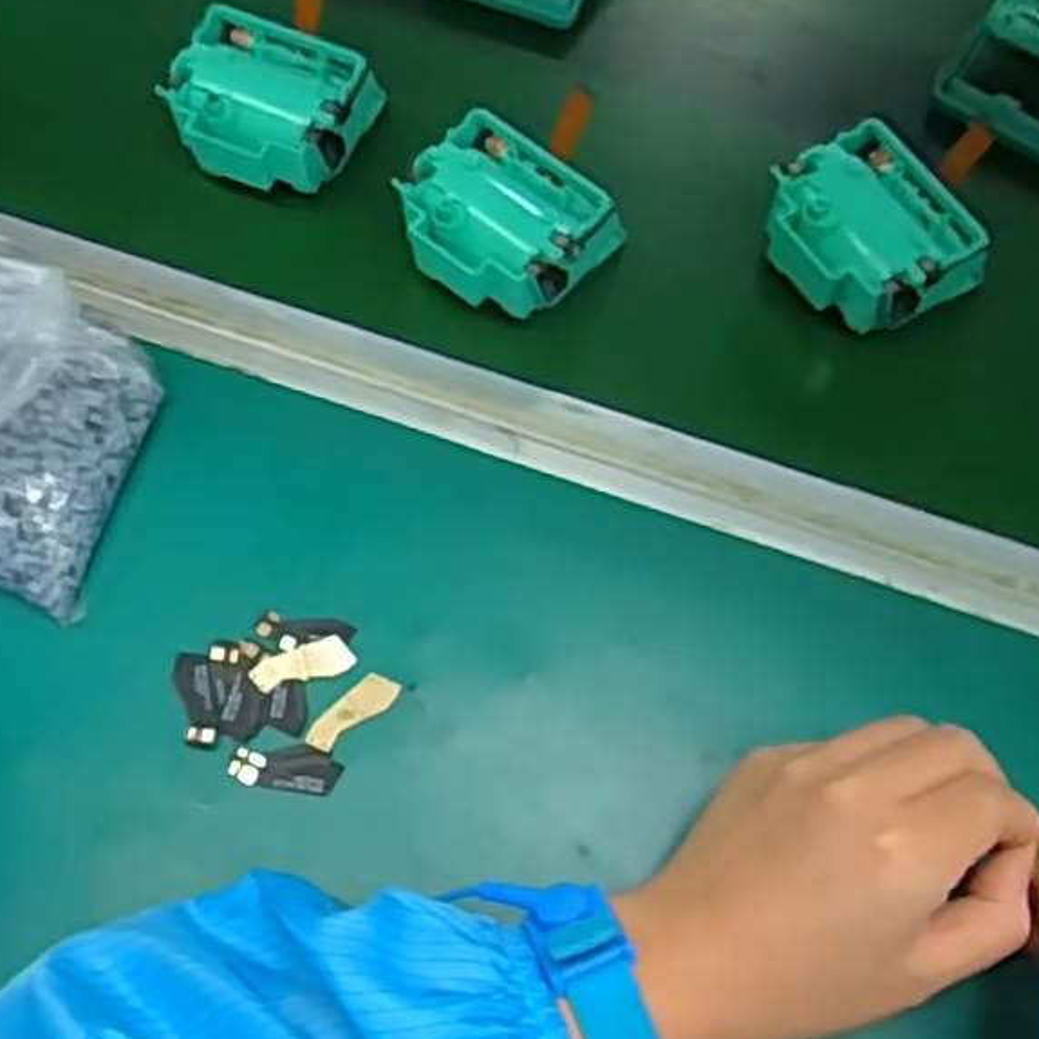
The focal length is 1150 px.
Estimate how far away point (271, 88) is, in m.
0.479
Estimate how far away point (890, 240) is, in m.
0.451
